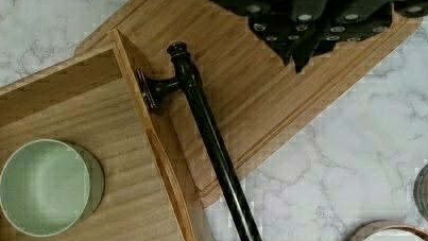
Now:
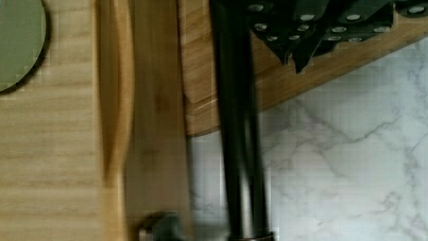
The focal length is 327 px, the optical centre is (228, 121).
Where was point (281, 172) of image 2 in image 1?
[260, 213]
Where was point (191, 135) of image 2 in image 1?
[205, 207]
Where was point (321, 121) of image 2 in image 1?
[272, 178]
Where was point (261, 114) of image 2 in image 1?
[239, 183]
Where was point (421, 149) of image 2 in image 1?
[326, 179]
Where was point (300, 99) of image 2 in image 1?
[258, 168]
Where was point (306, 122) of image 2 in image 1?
[265, 180]
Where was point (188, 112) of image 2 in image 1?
[200, 195]
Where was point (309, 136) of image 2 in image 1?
[269, 188]
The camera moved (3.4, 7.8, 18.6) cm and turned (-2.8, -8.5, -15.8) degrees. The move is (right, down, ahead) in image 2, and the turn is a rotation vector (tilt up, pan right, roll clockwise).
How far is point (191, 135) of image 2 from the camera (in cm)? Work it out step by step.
Match in image 1: (205, 207)
Lens distortion: small
With the camera's turn undone = (205, 207) rotated by (2.8, 8.5, 15.8) degrees = (233, 187)
Parallax in y = 187 - 135 = 52 px
Pixels from centre = 187 - 121 = 66 px
Depth = (focal length * move down - pixels from centre * move ahead) / parallax = (327 * 7.8 - 66 * 18.6) / 52 = (2550.6 - 1227.6) / 52 = 1323 / 52 = 25.4 cm
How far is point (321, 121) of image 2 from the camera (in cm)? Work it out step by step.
Match in image 1: (272, 178)
Lens distortion: small
With the camera's turn undone = (272, 178) rotated by (2.8, 8.5, 15.8) degrees = (306, 180)
Parallax in y = 180 - 121 = 59 px
Pixels from centre = 180 - 121 = 59 px
Depth = (focal length * move down - pixels from centre * move ahead) / parallax = (327 * 7.8 - 59 * 18.6) / 59 = (2550.6 - 1097.4) / 59 = 1453.2 / 59 = 24.6 cm
